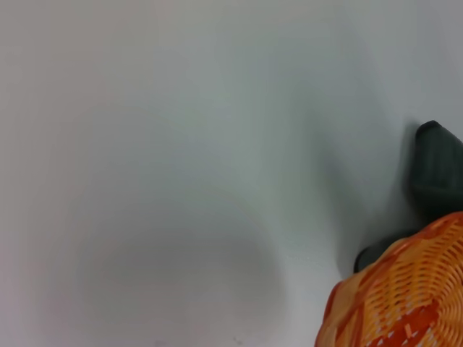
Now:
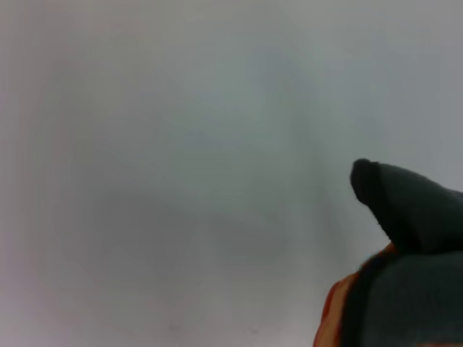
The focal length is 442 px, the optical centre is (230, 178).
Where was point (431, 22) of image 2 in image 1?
[403, 35]
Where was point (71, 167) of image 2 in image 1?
[60, 191]
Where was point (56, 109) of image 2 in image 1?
[44, 137]
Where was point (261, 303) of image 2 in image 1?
[246, 313]
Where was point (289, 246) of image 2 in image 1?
[271, 257]
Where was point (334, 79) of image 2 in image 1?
[310, 95]
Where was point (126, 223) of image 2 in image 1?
[114, 241]
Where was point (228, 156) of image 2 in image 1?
[210, 174]
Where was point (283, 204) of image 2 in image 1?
[264, 218]
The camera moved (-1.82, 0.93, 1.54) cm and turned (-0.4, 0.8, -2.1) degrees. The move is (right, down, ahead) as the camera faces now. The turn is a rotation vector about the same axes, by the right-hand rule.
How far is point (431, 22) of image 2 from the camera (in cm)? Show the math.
In image 1: (403, 35)
Lens distortion: small
Without the rotation = (403, 35) rotated by (0.4, -0.8, 2.1) degrees = (401, 39)
Parallax in x = 401 - 431 = -30 px
Pixels from centre = 401 - 230 = 171 px
Depth = (focal length * move right - pixels from centre * move ahead) / parallax = (442 * (-1.82) - 171 * 1.54) / (-30) = (-804.44 - 263.34) / (-30) = -1067.78 / (-30) = 35.6 cm
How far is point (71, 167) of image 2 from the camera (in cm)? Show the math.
In image 1: (60, 191)
Lens distortion: small
Without the rotation = (60, 191) rotated by (0.4, -0.8, 2.1) degrees = (53, 182)
Parallax in x = 53 - 71 = -18 px
Pixels from centre = 53 - 230 = -177 px
Depth = (focal length * move right - pixels from centre * move ahead) / parallax = (442 * (-1.82) - (-177) * 1.54) / (-18) = (-804.44 - (-272.58)) / (-18) = -531.86 / (-18) = 29.5 cm
